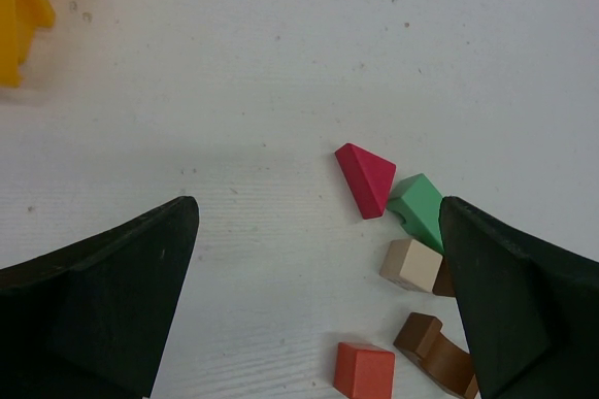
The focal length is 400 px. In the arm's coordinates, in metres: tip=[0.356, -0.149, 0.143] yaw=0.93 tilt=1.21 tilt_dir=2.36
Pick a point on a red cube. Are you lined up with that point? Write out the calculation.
Red cube: pixel (365, 366)
Going straight down, the gripper lands at: (248, 260)
Error right in the picture ≈ 0.075 m
Error up in the picture ≈ -0.067 m
Picture right, in the arm's axes = (cos(yaw), sin(yaw)) = (cos(0.93), sin(0.93)) = (0.598, 0.802)
Picture up, in the arm's axes = (-sin(yaw), cos(yaw)) = (-0.802, 0.598)
Move = error right * picture right + error up * picture up = 0.075 * (0.598, 0.802) + (-0.067) * (-0.802, 0.598) = (0.099, 0.020) m
New position = tip + move = (0.356, -0.149) + (0.099, 0.020) = (0.455, -0.129) m
Distance to move = sqrt(0.099^2 + 0.020^2) = 0.101 m
Lined up (within 0.02 m)? 0.101 >= 0.02, so no
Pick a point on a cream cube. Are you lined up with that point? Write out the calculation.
Cream cube: pixel (410, 264)
Going straight down, the gripper lands at: (248, 260)
Error right in the picture ≈ 0.111 m
Error up in the picture ≈ -0.002 m
Picture right, in the arm's axes = (cos(yaw), sin(yaw)) = (cos(0.93), sin(0.93)) = (0.598, 0.802)
Picture up, in the arm's axes = (-sin(yaw), cos(yaw)) = (-0.802, 0.598)
Move = error right * picture right + error up * picture up = 0.111 * (0.598, 0.802) + (-0.002) * (-0.802, 0.598) = (0.068, 0.088) m
New position = tip + move = (0.356, -0.149) + (0.068, 0.088) = (0.424, -0.061) m
Distance to move = sqrt(0.068^2 + 0.088^2) = 0.111 m
Lined up (within 0.02 m)? 0.111 >= 0.02, so no
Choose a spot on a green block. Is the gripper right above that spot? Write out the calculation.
Green block: pixel (416, 199)
Going straight down, the gripper lands at: (248, 260)
Error right in the picture ≈ 0.117 m
Error up in the picture ≈ 0.046 m
Picture right, in the arm's axes = (cos(yaw), sin(yaw)) = (cos(0.93), sin(0.93)) = (0.598, 0.802)
Picture up, in the arm's axes = (-sin(yaw), cos(yaw)) = (-0.802, 0.598)
Move = error right * picture right + error up * picture up = 0.117 * (0.598, 0.802) + 0.046 * (-0.802, 0.598) = (0.033, 0.121) m
New position = tip + move = (0.356, -0.149) + (0.033, 0.121) = (0.389, -0.028) m
Distance to move = sqrt(0.033^2 + 0.121^2) = 0.125 m
Lined up (within 0.02 m)? 0.125 >= 0.02, so no
